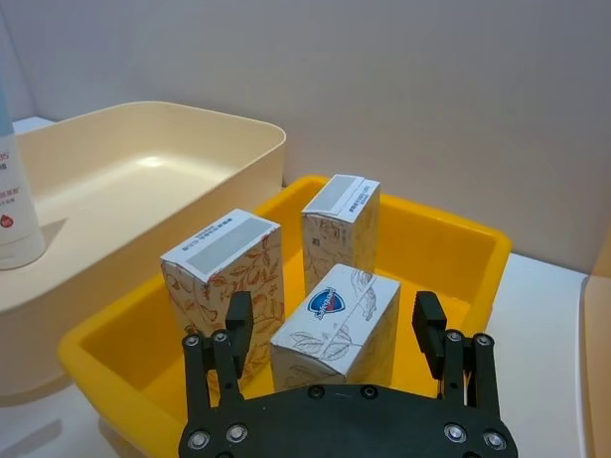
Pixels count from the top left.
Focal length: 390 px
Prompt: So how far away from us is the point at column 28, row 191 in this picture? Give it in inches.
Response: Roughly 13.3 in.

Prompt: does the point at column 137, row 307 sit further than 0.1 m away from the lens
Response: Yes

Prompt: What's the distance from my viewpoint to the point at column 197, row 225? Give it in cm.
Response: Roughly 30.9 cm from the viewpoint.

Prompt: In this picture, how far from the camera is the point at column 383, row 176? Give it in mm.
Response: It's about 418 mm away.

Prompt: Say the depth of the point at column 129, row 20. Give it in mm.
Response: 488 mm, roughly.

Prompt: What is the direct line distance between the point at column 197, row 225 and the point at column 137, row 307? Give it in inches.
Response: They're about 4.0 in apart.

